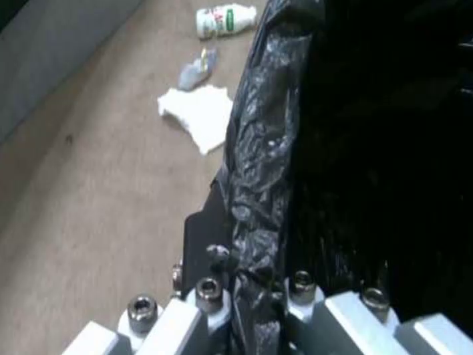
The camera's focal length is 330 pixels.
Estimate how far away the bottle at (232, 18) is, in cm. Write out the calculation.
Real size ≈ 13.5 cm
Endpoints: (196, 25), (256, 15)
Apparent size = √((256 − 196)² + (25 − 15)²) = 61 px
Distance from the camera = focal length × real size / apparent size = 330 × 13.5 / 61 = 73.0 cm
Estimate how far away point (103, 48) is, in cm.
79.3
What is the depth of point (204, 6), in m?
0.820
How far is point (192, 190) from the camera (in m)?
0.546
